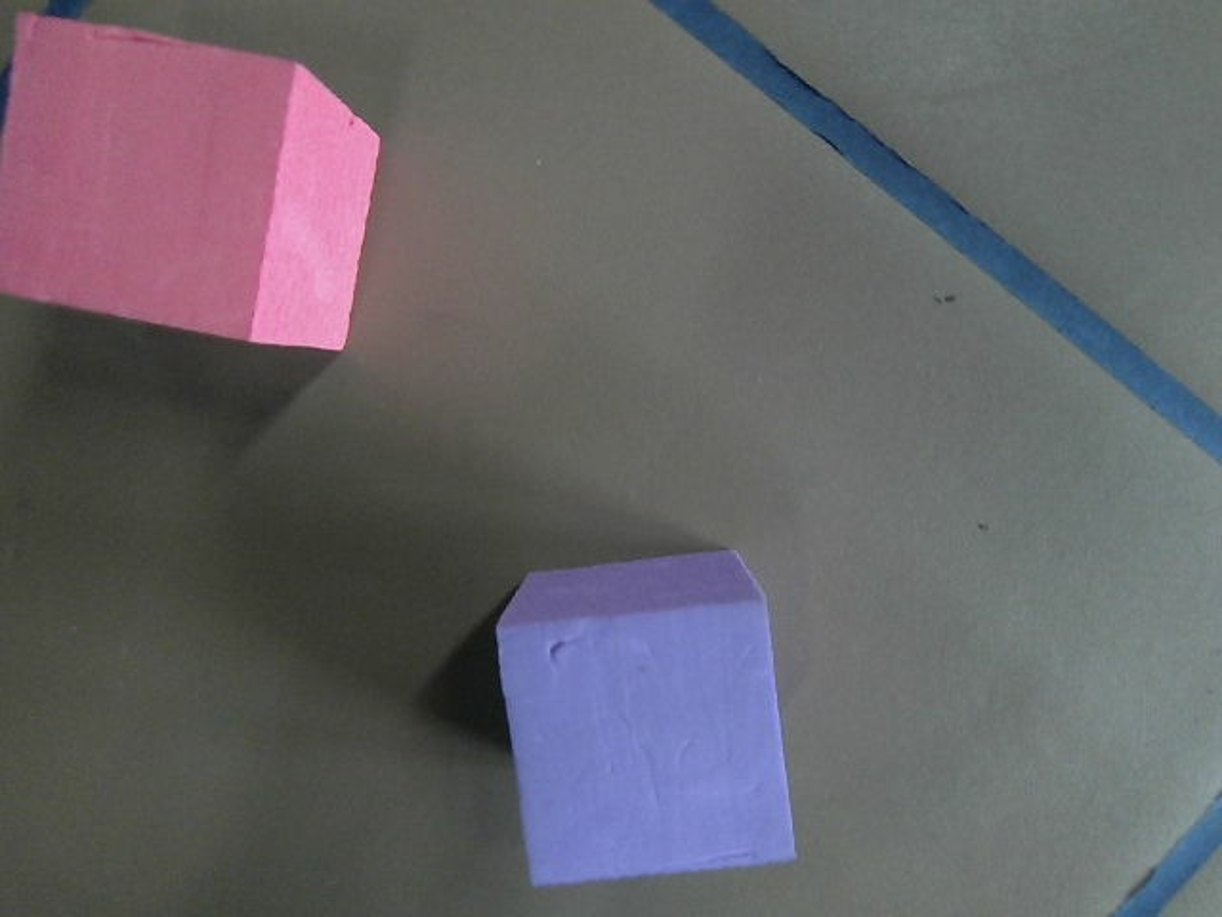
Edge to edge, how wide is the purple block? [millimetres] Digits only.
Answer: 58
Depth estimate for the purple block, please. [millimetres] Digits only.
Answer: 193
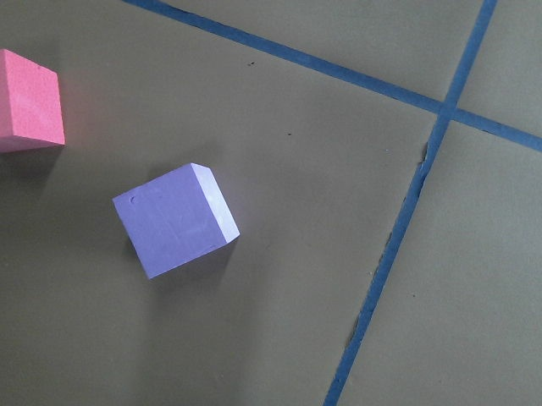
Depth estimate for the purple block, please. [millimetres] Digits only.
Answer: 261
